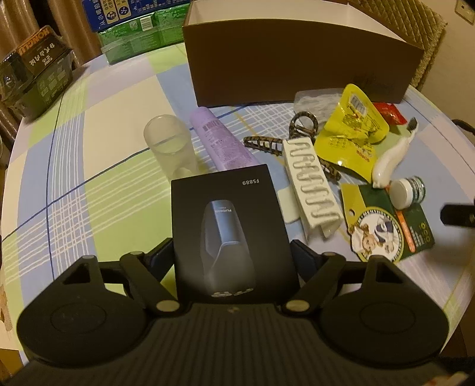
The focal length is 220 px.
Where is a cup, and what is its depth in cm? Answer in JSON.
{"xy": [169, 145], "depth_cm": 16.4}
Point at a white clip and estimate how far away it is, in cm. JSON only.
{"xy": [310, 195], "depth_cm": 16.1}
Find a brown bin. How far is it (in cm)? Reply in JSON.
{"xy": [297, 59], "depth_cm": 22.6}
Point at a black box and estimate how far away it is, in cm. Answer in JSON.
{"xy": [230, 228], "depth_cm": 14.0}
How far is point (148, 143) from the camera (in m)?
0.17
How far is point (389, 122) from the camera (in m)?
0.23
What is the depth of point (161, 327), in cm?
5.0
